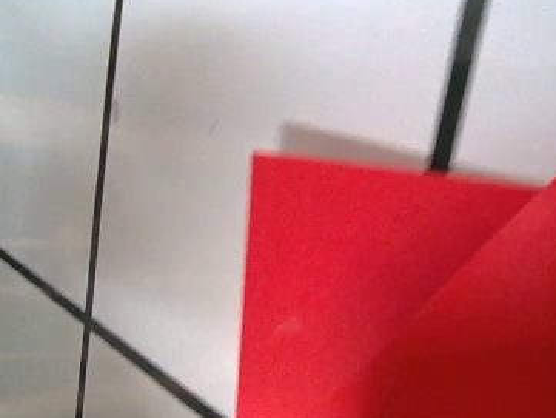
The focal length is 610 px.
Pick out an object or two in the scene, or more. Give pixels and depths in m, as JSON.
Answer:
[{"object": "paper", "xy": [345, 264], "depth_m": 0.092}]

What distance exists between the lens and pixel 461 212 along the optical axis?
7.9cm

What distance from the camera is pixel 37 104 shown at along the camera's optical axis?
19.2cm

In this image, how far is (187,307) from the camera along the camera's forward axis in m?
0.13

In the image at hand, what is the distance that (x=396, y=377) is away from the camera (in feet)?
0.27

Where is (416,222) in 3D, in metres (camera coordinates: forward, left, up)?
(0.083, -0.019, -0.002)

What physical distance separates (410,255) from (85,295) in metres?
0.11

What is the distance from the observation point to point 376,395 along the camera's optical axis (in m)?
0.09

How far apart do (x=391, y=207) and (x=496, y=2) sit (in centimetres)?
3.0

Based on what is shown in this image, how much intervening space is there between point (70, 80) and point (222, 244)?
3.18 inches

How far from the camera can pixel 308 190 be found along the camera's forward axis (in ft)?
0.32

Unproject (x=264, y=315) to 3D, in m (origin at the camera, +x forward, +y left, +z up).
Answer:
(0.105, 0.002, -0.018)

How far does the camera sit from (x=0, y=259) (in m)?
0.22

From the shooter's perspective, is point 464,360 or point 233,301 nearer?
point 464,360

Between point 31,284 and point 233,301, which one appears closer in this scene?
point 233,301

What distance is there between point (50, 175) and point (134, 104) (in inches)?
2.00

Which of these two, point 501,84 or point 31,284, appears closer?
point 501,84

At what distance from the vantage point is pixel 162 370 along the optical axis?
0.14 m
